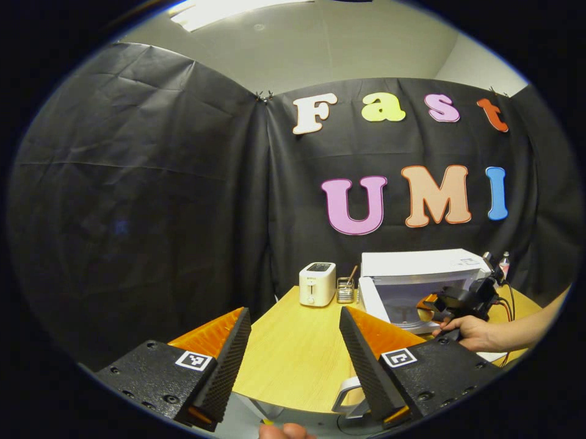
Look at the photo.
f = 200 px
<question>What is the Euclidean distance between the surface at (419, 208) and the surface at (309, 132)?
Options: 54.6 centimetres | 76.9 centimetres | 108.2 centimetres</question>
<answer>76.9 centimetres</answer>
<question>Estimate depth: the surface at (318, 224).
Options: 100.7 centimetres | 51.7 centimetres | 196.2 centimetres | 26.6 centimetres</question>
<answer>100.7 centimetres</answer>
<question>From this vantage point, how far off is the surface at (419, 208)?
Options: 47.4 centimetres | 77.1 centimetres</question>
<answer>77.1 centimetres</answer>
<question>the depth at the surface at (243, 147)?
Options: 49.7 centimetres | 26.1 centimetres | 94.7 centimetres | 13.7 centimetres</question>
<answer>94.7 centimetres</answer>
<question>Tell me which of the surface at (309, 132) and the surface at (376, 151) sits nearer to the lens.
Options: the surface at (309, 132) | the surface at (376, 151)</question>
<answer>the surface at (376, 151)</answer>
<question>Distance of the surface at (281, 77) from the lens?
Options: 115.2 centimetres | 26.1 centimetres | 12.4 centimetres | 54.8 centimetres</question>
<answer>115.2 centimetres</answer>
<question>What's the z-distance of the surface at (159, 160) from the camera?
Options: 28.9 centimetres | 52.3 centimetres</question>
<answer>52.3 centimetres</answer>
